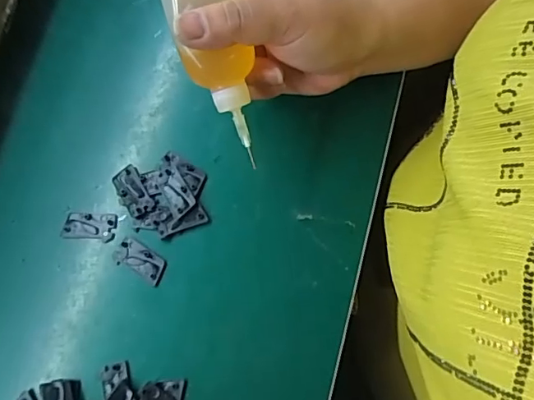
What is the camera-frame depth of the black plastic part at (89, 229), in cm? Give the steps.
Edge pixels: (64, 223), (116, 228)
Actual size parallel to the image plane ≈ 3.4 cm
Size in the image = √((116 - 64)² + (228 - 223)²) = 52 px
Focal length ≈ 510 px
Distance = focal length · actual size / size in the image = 510 · 3.4 / 52 = 33.3 cm
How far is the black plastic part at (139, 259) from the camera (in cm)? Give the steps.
Edge pixels: (117, 247), (163, 274)
Actual size parallel to the image plane ≈ 3.4 cm
Size in the image = √((163 - 117)² + (274 - 247)²) = 53 px
Distance = focal length · actual size / size in the image = 510 · 3.4 / 53 = 32.7 cm
